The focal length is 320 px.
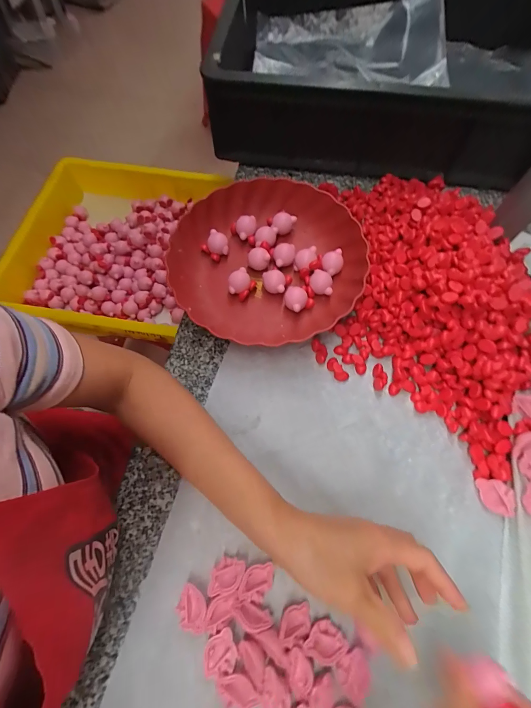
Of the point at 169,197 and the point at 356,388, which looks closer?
the point at 356,388

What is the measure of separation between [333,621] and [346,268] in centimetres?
38.6

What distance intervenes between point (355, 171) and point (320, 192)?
121mm

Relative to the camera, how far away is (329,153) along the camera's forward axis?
53.3 centimetres

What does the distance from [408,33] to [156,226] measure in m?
0.61

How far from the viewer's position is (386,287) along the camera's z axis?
39.0 cm

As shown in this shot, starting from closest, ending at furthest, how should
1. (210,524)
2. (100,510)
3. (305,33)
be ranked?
(100,510), (210,524), (305,33)

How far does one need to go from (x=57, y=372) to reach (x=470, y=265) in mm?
418

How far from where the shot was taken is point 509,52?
0.65 metres

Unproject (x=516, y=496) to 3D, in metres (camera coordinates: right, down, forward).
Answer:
(0.245, 0.140, 0.315)

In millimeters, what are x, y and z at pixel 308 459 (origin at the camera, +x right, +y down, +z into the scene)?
(45, 111, 340)

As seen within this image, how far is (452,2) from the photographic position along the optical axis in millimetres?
594

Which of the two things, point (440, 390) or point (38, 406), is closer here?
point (38, 406)

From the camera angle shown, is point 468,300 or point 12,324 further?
point 468,300

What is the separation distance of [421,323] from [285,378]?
17.5 centimetres

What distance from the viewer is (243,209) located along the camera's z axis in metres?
0.47

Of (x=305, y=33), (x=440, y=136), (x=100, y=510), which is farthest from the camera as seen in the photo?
(x=305, y=33)

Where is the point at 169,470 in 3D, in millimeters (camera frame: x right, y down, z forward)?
(-103, 125, 346)

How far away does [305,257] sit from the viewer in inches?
16.76

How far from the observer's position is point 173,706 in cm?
27.5

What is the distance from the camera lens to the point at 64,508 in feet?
0.73

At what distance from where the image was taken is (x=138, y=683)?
279mm

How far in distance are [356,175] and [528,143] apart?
8.91 inches
